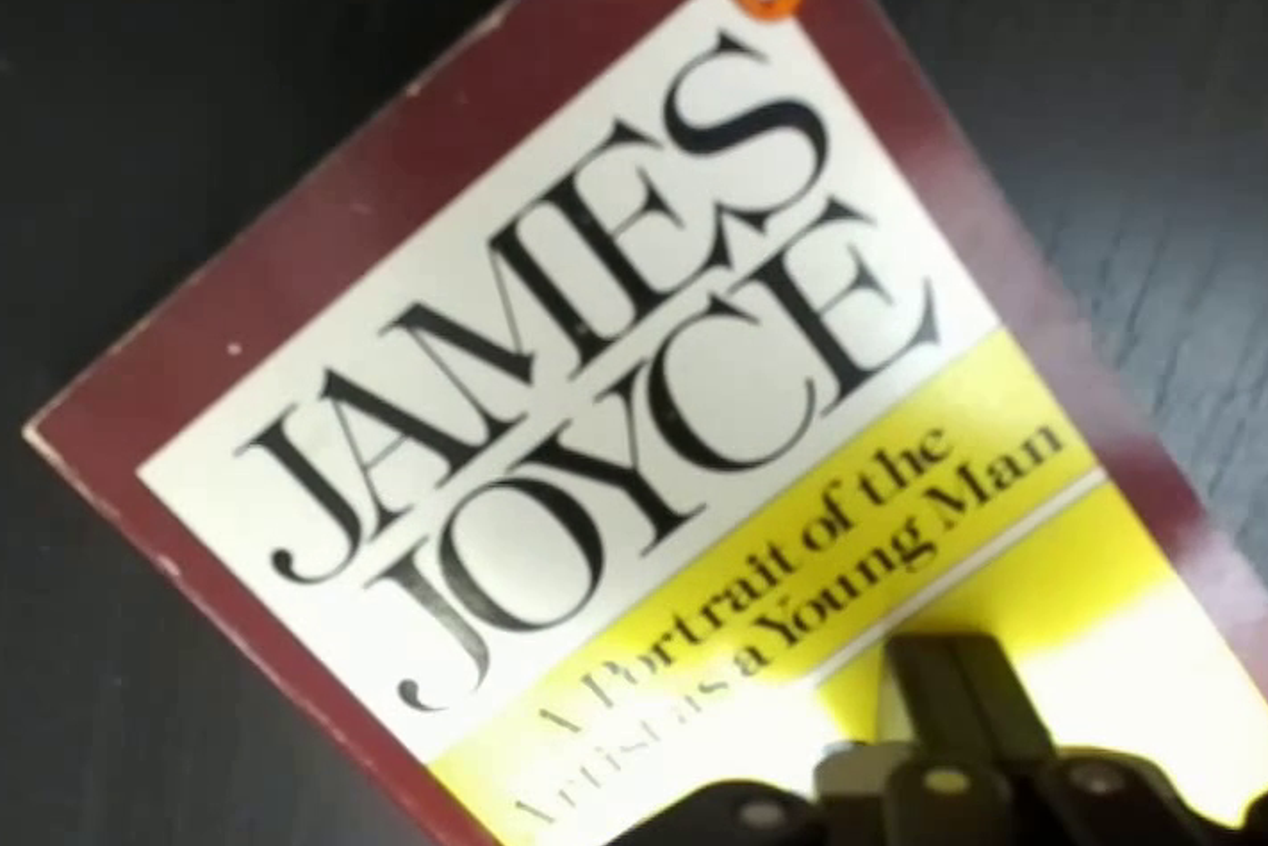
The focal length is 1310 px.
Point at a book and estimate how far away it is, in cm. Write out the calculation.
Pixel: (616, 413)
Edge pixels: (373, 777), (1076, 309)
Apparent size = √((1076 − 373)² + (777 − 309)²) = 845 px
Physical size ≈ 10.6 cm
Depth = focal length × physical size ÷ apparent size = 1310 × 10.6 ÷ 845 = 16.4 cm
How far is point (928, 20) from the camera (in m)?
0.154
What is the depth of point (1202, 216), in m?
0.164
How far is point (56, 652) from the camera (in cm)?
17.4
